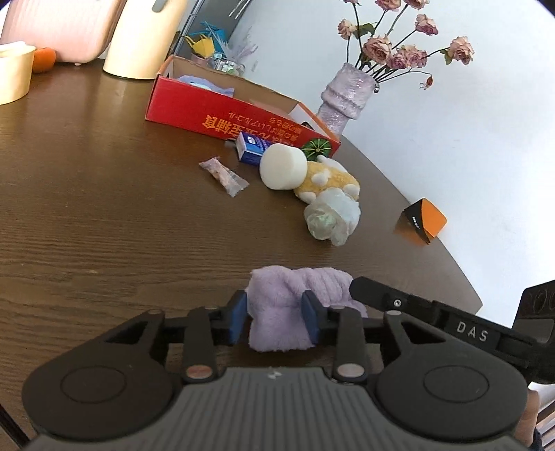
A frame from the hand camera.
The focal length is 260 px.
| camera-to-lilac vase at (342, 97) distance (centimeters) | 67.7 |
| the yellow plush toy at (330, 179) depth (from camera) (centimeters) | 33.2 |
| more distant: the crumpled pale-green plastic bag at (330, 219) or the brown wooden table at (104, 208) | crumpled pale-green plastic bag |
| the spot at (127, 199) camera depth (centimeters) | 20.6 |
